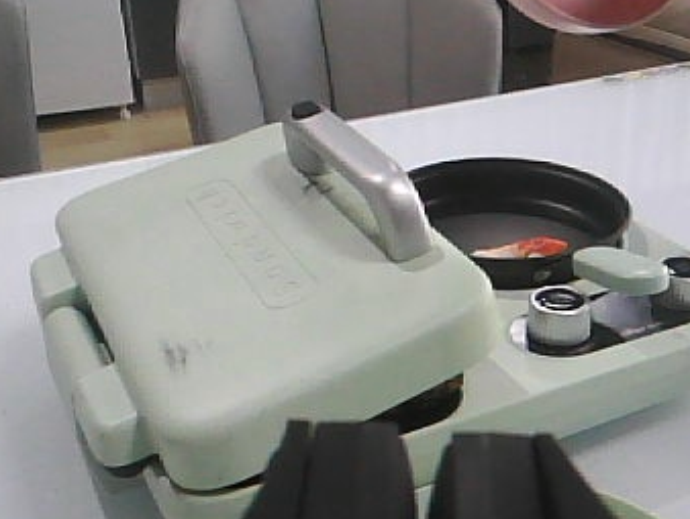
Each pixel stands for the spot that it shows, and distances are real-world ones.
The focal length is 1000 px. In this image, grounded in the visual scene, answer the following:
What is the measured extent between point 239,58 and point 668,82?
58.8 centimetres

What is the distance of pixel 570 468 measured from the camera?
0.343 feet

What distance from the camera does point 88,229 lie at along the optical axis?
0.57 metres

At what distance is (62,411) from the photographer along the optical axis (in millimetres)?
593

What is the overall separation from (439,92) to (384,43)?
0.11 metres

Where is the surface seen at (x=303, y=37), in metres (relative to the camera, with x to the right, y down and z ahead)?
(-0.060, -0.324, 1.477)

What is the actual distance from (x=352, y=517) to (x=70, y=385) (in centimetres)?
41.3

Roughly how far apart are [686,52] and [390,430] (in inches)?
68.34

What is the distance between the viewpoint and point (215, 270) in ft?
1.67

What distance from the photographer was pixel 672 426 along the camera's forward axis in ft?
1.79

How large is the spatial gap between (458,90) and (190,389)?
43.58 inches

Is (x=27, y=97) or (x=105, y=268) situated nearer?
(x=105, y=268)

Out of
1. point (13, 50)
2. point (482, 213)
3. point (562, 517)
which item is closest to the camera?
point (562, 517)

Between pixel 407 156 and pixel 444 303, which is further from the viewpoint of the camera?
pixel 407 156

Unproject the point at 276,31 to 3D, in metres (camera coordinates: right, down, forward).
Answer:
(-0.097, -0.326, 1.451)

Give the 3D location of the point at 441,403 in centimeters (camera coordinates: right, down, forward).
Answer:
(4.6, 6.9, 47.7)

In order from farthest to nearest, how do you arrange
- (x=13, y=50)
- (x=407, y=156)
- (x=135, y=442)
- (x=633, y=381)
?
(x=13, y=50), (x=407, y=156), (x=633, y=381), (x=135, y=442)

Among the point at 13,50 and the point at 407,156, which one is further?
the point at 13,50

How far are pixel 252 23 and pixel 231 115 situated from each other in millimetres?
144

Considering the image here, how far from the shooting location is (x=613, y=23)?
0.55 meters

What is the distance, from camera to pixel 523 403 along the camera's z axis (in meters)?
0.48

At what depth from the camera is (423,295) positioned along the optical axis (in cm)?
45.4

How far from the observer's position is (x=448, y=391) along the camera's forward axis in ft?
1.58
